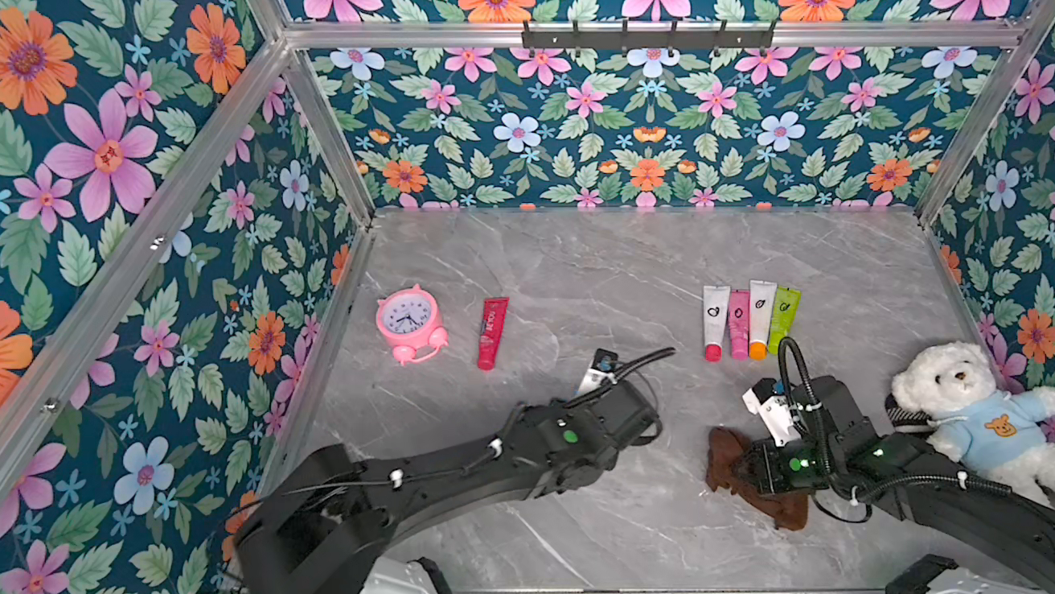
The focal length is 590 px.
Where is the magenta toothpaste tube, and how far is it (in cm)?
(495, 311), 105.5 cm
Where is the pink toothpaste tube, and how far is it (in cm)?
(738, 309), 105.0 cm
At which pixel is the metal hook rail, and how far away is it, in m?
(576, 39), 0.932 m
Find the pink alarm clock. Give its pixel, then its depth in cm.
(409, 319), 102.2 cm
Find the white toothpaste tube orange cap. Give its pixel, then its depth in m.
(761, 294), 1.073 m
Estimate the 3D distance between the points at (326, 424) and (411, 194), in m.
0.498
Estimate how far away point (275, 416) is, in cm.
96.8
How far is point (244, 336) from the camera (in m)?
0.895
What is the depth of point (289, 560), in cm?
44.0
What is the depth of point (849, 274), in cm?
112.6
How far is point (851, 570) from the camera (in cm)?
80.0
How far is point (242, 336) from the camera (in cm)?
88.9
